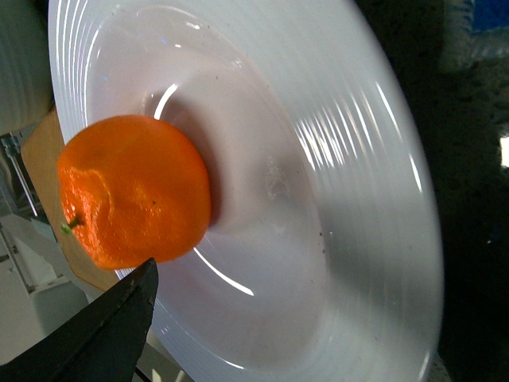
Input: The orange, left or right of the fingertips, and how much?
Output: 5.4 cm left
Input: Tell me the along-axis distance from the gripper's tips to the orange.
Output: Approx. 3.0 cm
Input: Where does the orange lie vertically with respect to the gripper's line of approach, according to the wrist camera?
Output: 0.9 cm up
